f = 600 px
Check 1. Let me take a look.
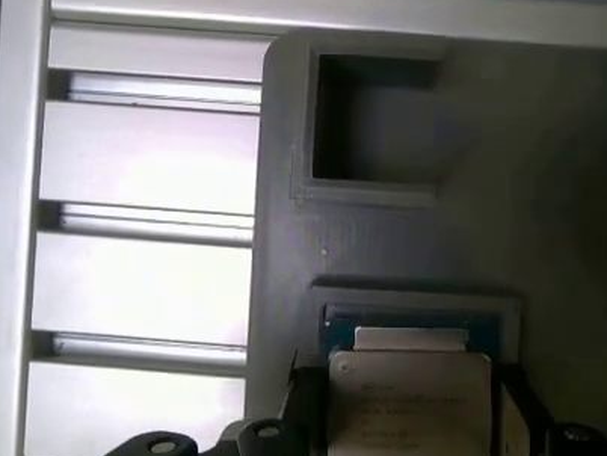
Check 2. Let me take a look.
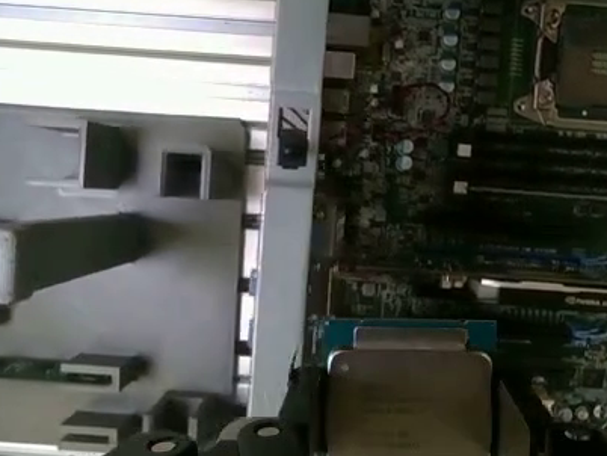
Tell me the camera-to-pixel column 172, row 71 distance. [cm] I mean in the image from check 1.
18.1 cm
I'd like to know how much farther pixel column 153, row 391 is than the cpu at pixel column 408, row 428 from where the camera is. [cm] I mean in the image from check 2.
22.8 cm
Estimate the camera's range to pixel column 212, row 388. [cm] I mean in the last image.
38.0 cm
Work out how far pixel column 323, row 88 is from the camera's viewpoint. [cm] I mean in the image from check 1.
14.5 cm
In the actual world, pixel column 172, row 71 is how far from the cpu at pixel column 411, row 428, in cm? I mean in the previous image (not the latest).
12.2 cm
